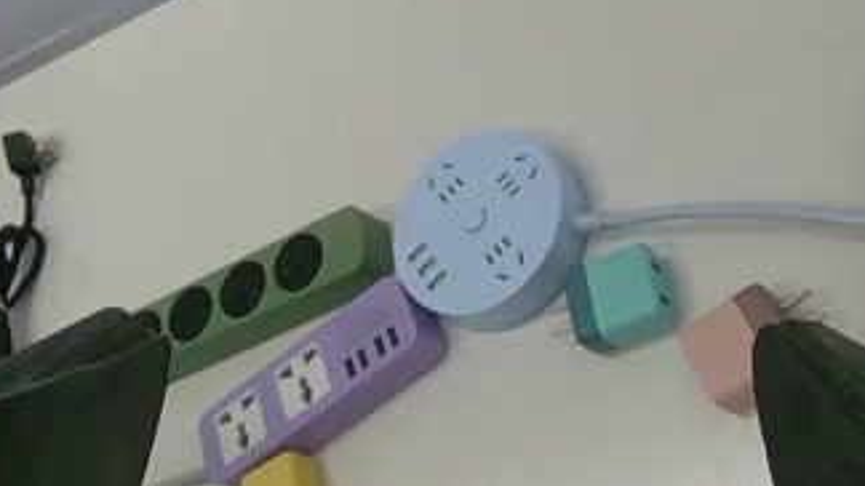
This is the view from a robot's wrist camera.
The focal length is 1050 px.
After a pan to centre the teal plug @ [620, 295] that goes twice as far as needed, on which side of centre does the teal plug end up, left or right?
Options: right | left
left

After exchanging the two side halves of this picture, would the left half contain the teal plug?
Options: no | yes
yes

